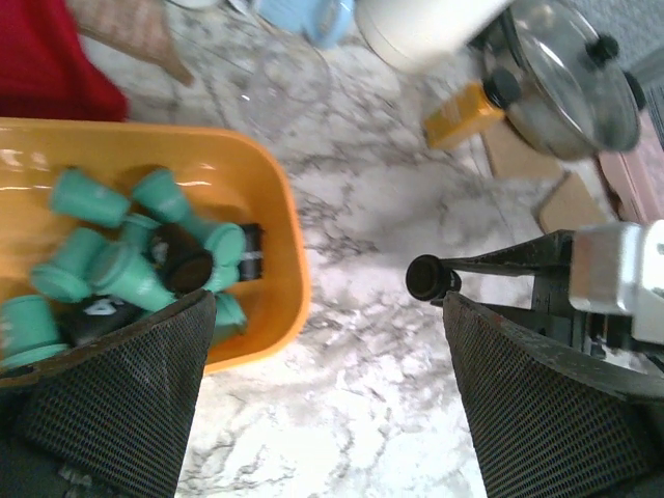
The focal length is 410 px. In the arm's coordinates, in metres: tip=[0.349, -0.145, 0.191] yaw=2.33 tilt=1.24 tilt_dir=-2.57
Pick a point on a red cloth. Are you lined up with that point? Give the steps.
Red cloth: at (49, 80)
Spot straight below the gripper: (202, 341)
Offset right in the picture ≈ -0.129 m
Offset up in the picture ≈ 0.175 m
Picture right, in the arm's axes = (cos(yaw), sin(yaw)) = (cos(2.33), sin(2.33)) = (-0.688, 0.725)
Picture up, in the arm's axes = (-sin(yaw), cos(yaw)) = (-0.725, -0.688)
Move = offset right × picture right + offset up × picture up = -0.129 × (-0.688, 0.725) + 0.175 × (-0.725, -0.688) = (-0.038, -0.214) m
New position = tip + move = (0.349, -0.145) + (-0.038, -0.214) = (0.311, -0.359) m
Distance to move = √((-0.038)² + (-0.214)²) = 0.217 m
Lined up (within 0.02 m)? 0.217 ≥ 0.02, so no
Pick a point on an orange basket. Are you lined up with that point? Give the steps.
Orange basket: at (231, 181)
Spot straight below the gripper: (202, 341)
Offset right in the picture ≈ 0.007 m
Offset up in the picture ≈ 0.128 m
Picture right, in the arm's axes = (cos(yaw), sin(yaw)) = (cos(2.33), sin(2.33)) = (-0.688, 0.725)
Picture up, in the arm's axes = (-sin(yaw), cos(yaw)) = (-0.725, -0.688)
Move = offset right × picture right + offset up × picture up = 0.007 × (-0.688, 0.725) + 0.128 × (-0.725, -0.688) = (-0.098, -0.083) m
New position = tip + move = (0.349, -0.145) + (-0.098, -0.083) = (0.251, -0.228) m
Distance to move = √((-0.098)² + (-0.083)²) = 0.128 m
Lined up (within 0.02 m)? 0.128 ≥ 0.02, so no
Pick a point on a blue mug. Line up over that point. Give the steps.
Blue mug: at (319, 20)
Spot straight below the gripper: (202, 341)
Offset right in the picture ≈ 0.071 m
Offset up in the picture ≈ 0.309 m
Picture right, in the arm's axes = (cos(yaw), sin(yaw)) = (cos(2.33), sin(2.33)) = (-0.688, 0.725)
Picture up, in the arm's axes = (-sin(yaw), cos(yaw)) = (-0.725, -0.688)
Move = offset right × picture right + offset up × picture up = 0.071 × (-0.688, 0.725) + 0.309 × (-0.725, -0.688) = (-0.273, -0.161) m
New position = tip + move = (0.349, -0.145) + (-0.273, -0.161) = (0.076, -0.306) m
Distance to move = √((-0.273)² + (-0.161)²) = 0.317 m
Lined up before moving (within 0.02 m)? 0.317 ≥ 0.02, so no
